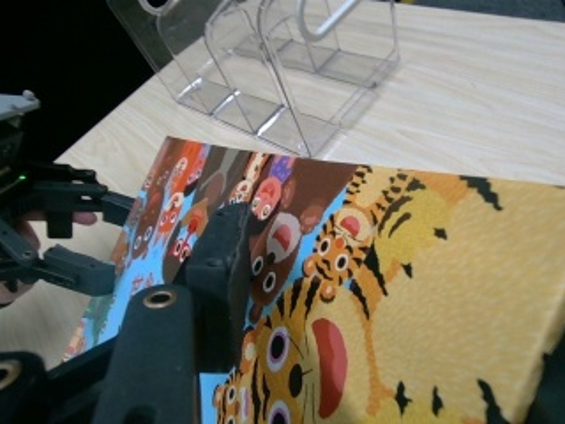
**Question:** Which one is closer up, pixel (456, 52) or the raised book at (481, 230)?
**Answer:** It looks like the raised book at (481, 230) is nearer.

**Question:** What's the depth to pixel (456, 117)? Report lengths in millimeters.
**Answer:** 323 mm from the camera.

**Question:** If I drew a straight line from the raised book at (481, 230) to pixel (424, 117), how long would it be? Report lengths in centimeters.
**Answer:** That's roughly 29.7 cm.

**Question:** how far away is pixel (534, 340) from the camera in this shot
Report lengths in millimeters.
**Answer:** That's 54 mm.

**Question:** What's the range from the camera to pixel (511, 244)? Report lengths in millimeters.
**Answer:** Its depth is about 61 mm.

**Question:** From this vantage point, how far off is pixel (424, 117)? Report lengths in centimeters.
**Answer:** Roughly 33.5 cm from the viewpoint.

